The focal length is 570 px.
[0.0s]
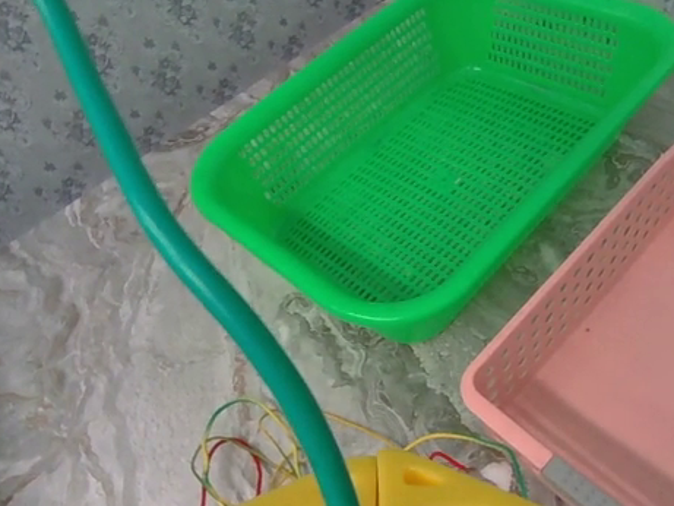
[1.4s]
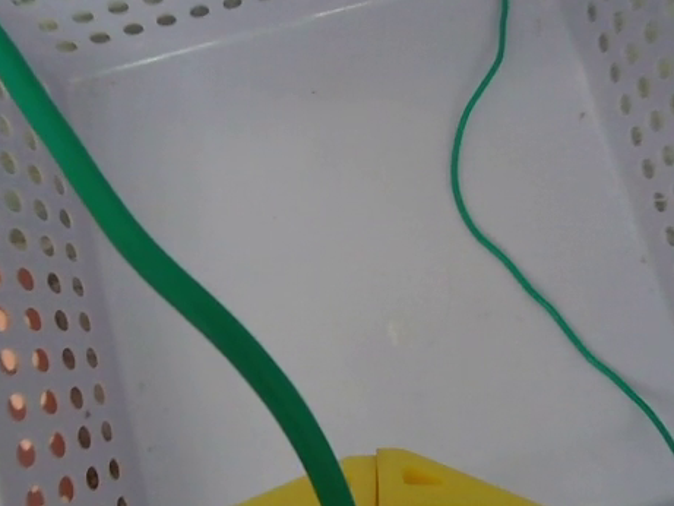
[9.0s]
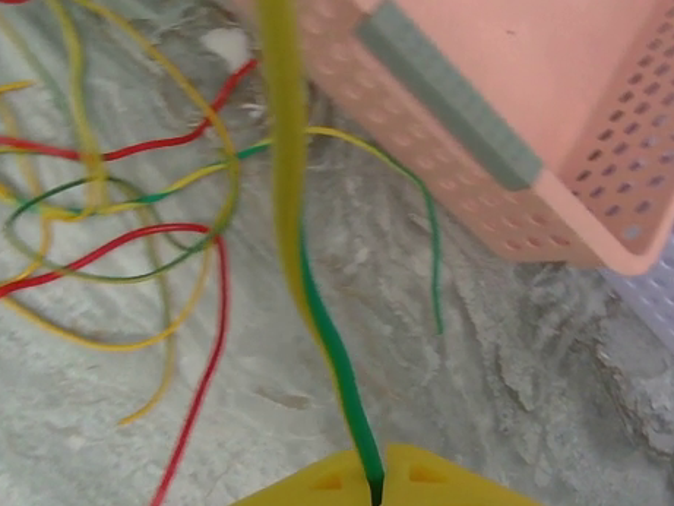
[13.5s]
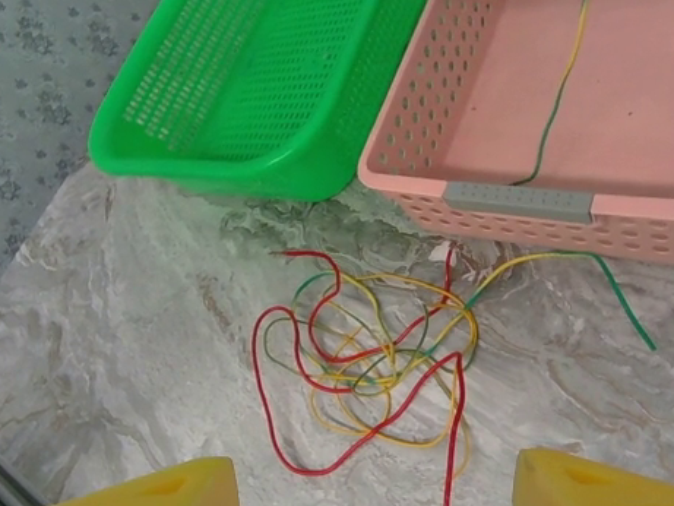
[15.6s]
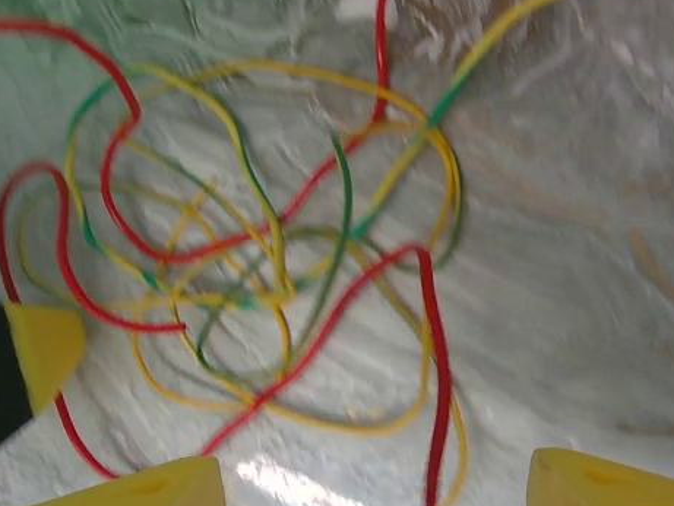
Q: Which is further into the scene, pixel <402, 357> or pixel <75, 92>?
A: Pixel <75, 92>
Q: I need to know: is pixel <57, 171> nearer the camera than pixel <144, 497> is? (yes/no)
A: No
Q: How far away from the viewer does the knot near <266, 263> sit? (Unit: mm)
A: 185 millimeters
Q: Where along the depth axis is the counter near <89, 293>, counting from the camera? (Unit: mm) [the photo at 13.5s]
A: 578 millimeters
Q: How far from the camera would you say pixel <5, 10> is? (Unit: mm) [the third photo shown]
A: 211 millimeters
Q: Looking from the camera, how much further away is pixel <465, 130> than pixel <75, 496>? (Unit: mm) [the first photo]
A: 131 millimeters
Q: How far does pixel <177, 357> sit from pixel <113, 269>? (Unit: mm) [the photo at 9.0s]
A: 41 millimeters
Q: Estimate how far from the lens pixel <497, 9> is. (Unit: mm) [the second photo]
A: 265 millimeters
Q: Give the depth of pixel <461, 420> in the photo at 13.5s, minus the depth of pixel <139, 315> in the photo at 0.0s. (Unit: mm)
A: -187 millimeters
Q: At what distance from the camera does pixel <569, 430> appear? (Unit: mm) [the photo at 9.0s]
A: 299 millimeters
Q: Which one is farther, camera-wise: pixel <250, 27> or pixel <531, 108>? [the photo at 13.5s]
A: Pixel <250, 27>
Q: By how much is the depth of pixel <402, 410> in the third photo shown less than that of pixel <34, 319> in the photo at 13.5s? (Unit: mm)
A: 344 millimeters
